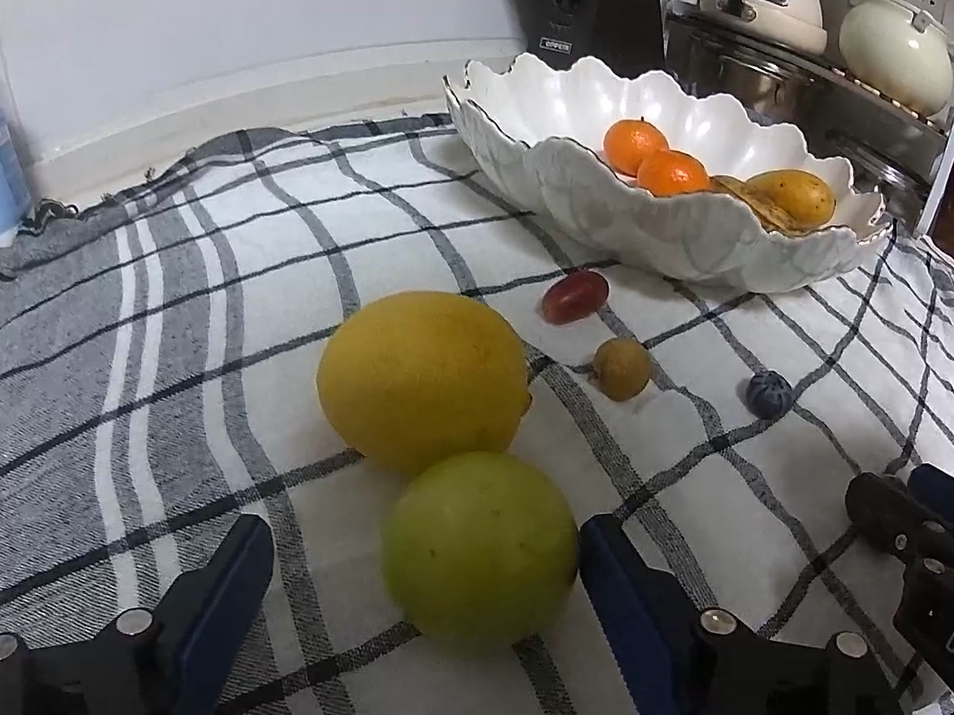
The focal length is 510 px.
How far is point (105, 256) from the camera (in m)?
0.264
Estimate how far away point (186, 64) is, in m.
0.342
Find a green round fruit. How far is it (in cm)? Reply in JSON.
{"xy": [478, 554], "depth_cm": 10.0}
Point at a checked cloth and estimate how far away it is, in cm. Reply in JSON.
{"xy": [102, 407], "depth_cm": 17.9}
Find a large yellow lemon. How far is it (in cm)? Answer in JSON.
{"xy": [422, 376], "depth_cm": 12.6}
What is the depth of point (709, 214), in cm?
16.1
